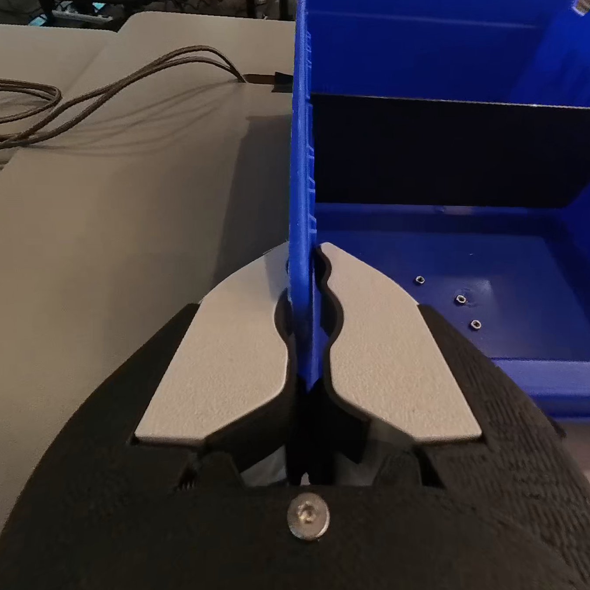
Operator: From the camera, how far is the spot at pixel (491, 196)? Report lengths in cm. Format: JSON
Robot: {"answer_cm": 23}
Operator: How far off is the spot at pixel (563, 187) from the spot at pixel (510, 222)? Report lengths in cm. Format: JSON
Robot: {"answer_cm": 4}
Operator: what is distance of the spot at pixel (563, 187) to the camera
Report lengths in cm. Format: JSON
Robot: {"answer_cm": 22}
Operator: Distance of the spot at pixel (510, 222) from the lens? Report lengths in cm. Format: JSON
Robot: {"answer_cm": 24}
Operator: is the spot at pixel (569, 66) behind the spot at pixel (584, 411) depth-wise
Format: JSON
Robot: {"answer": true}
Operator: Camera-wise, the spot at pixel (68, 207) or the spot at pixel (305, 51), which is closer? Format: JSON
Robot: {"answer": "spot at pixel (305, 51)"}
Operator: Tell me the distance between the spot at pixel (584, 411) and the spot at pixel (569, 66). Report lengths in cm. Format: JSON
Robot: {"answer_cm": 25}
